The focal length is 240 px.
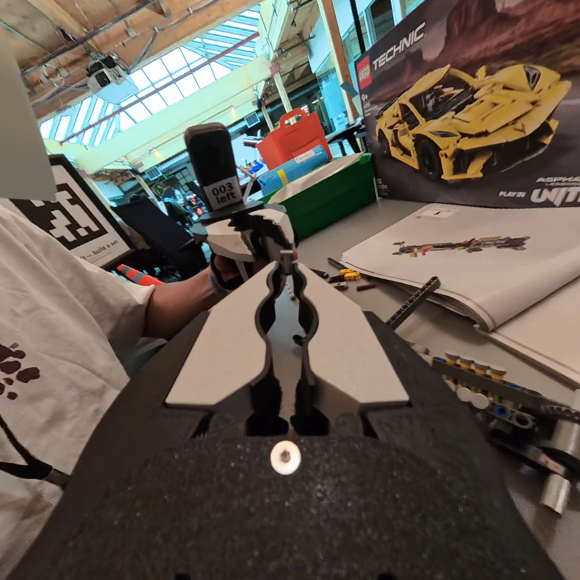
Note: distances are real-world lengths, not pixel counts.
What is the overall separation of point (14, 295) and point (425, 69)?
22.56 inches

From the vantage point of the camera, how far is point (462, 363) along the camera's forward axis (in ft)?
0.516

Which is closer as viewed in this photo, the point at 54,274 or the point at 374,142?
the point at 54,274

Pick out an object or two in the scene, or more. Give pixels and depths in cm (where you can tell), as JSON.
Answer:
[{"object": "dark beam", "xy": [414, 301], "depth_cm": 22.4}, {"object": "green bin", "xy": [329, 194], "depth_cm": 54.2}, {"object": "partly built grey assembly", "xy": [489, 395]}]

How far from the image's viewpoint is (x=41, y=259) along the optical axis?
12.10 inches

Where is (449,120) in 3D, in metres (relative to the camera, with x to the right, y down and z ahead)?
(0.223, -0.237, 0.340)

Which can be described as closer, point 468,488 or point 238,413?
point 468,488

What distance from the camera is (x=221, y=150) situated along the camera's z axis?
9.76 inches

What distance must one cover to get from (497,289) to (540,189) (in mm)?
180

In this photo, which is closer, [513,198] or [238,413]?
[238,413]

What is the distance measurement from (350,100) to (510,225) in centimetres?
503.4

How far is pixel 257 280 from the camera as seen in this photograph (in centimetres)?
11.5

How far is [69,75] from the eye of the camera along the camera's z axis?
11.875 ft

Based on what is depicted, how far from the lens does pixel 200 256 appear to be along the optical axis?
1366mm

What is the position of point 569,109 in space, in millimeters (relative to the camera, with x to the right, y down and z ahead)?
(267, -173, 232)

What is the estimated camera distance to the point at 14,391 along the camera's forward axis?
0.210 meters

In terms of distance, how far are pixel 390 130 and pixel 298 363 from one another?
0.454 meters

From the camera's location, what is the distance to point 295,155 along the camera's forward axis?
4.445 ft
